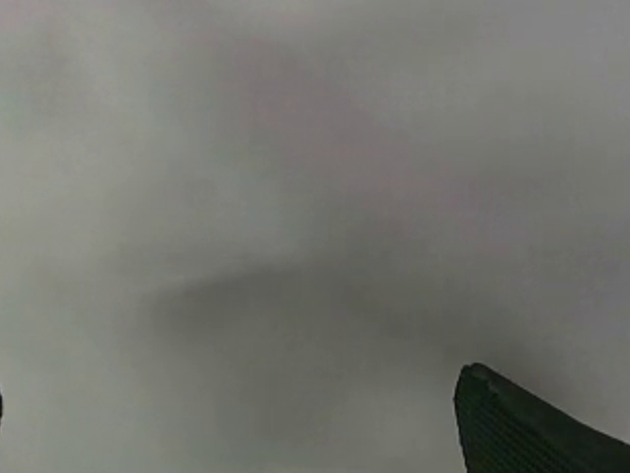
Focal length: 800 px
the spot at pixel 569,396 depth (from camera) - 0.166 meters
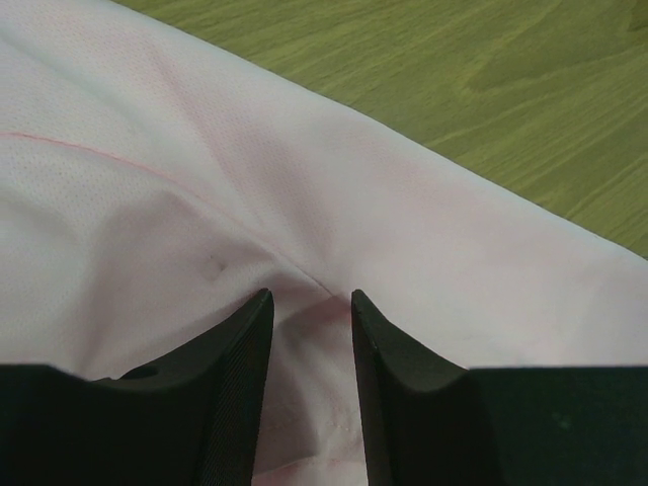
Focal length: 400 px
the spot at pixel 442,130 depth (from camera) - 0.189 meters
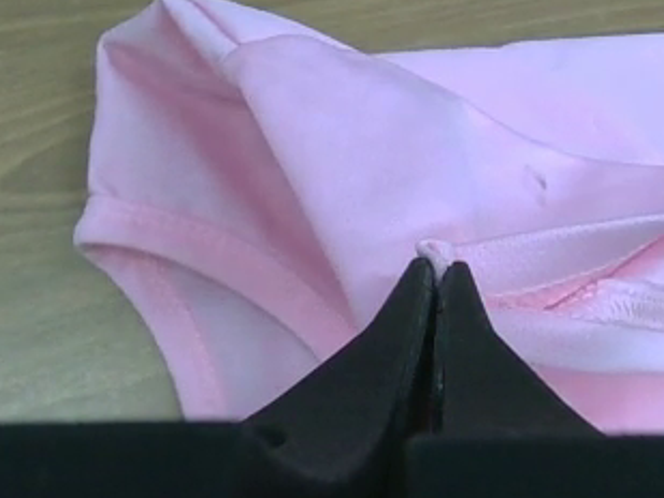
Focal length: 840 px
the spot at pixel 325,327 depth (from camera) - 0.233 meters
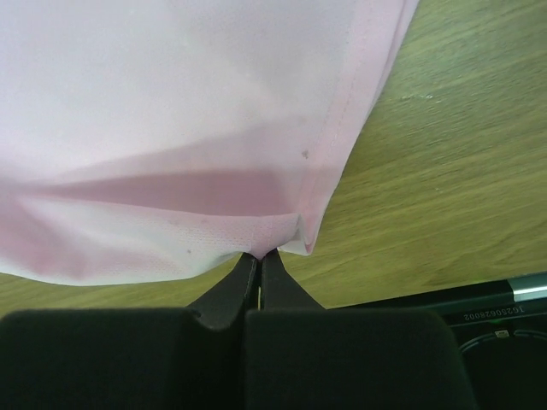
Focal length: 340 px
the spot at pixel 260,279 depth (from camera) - 0.108 meters
